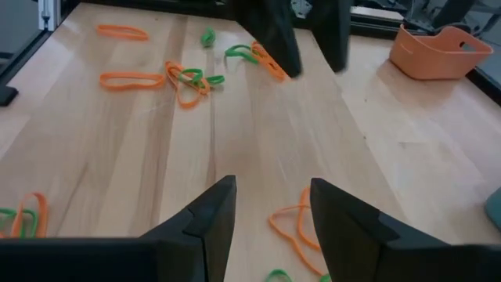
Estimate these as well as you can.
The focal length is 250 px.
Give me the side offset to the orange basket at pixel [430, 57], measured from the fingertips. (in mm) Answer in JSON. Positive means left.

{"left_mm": -282}

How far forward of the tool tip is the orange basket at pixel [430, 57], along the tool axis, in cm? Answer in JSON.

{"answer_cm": 34.0}

